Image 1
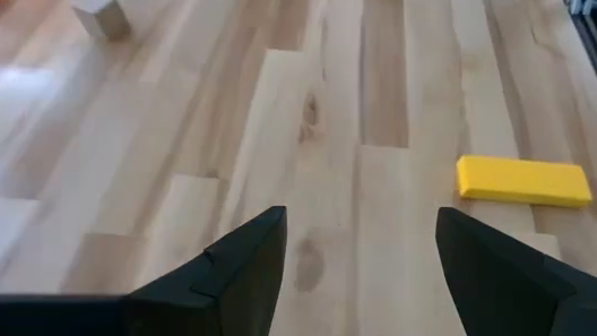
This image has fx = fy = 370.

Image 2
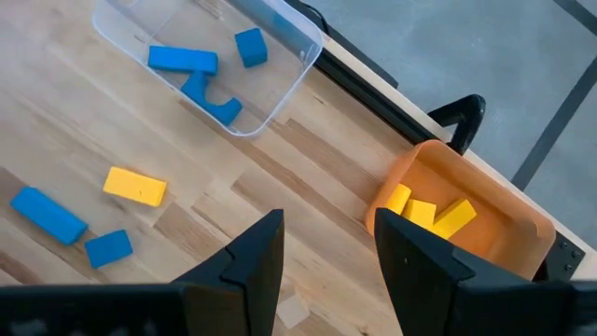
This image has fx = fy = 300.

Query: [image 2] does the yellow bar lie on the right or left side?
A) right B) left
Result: B) left
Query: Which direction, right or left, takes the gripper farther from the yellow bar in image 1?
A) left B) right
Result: A) left
